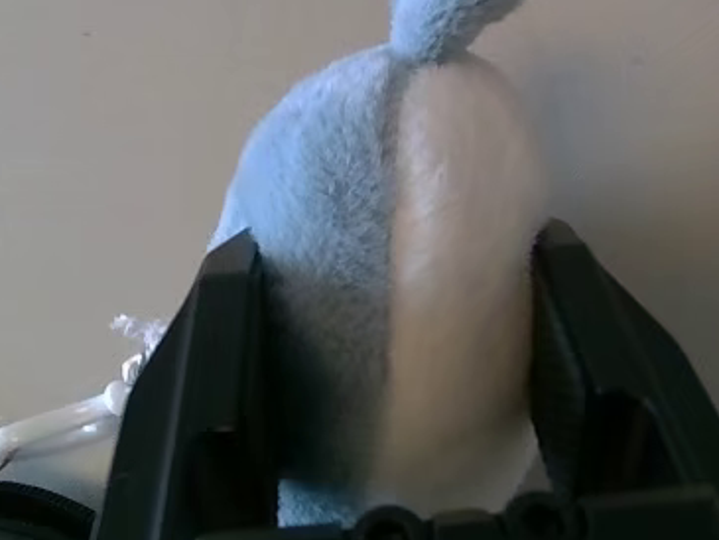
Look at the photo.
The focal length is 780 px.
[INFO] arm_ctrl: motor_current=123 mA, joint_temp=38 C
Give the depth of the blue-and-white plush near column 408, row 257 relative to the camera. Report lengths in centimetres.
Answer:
11.1 centimetres or so.
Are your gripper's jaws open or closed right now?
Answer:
Partly open, around a soft object
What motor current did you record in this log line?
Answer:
The log line gives a motor current of 123 mA.
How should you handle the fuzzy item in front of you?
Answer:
Grip it gently, since it's soft
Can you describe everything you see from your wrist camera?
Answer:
A soft, fuzzy object, bluish-grey on one side and cream on the other, is between my two black gripper fingers. Behind it is a plain beige surface. At the lower left there is a thin white, rod-like object with something frayed and whitish near its end, and part of something black in the corner.
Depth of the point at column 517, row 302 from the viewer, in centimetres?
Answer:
Somewhere near 11.7 centimetres.
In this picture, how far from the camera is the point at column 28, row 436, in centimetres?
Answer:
Somewhere near 20.8 centimetres.
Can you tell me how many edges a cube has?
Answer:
Twelve edges
